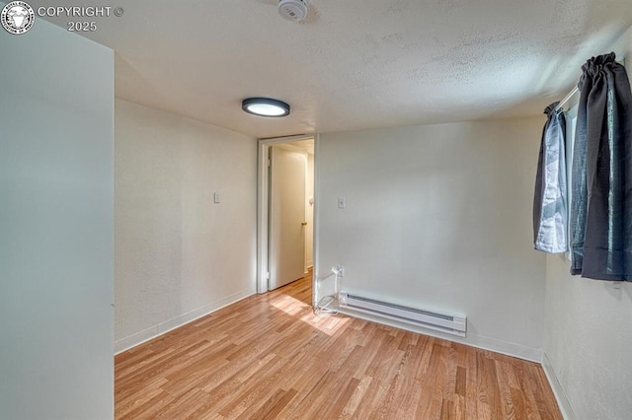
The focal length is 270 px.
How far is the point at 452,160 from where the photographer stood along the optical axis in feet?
8.45

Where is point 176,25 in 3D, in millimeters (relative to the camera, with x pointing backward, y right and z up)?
(-1152, -597, 791)

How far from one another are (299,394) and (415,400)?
2.56ft

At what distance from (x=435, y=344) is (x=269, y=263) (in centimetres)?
227

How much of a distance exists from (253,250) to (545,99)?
10.8 feet

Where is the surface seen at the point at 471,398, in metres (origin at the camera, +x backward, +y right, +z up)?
(-1.84, 1.06, -1.29)

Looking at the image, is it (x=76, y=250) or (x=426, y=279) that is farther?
(x=426, y=279)

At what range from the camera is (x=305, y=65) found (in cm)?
148

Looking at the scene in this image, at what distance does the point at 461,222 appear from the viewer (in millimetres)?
2545

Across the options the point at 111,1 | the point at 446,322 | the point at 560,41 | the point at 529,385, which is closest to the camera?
the point at 111,1

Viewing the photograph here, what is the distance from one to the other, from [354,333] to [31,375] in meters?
2.30

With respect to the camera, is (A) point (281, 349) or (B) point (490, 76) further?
(A) point (281, 349)

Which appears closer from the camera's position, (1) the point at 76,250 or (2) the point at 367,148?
(1) the point at 76,250

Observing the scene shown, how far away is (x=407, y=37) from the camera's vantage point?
1215 mm

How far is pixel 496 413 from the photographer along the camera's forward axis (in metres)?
1.71

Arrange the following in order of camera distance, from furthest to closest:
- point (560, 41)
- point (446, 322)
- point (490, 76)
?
point (446, 322), point (490, 76), point (560, 41)

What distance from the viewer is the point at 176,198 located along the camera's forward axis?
2645mm

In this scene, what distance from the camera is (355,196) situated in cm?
305

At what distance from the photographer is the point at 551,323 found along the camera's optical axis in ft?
6.79

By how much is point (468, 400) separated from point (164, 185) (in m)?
2.97

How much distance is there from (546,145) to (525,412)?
173cm

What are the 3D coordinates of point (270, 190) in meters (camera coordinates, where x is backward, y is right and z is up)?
(-3.76, -0.64, 0.27)

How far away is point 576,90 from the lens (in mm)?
1515
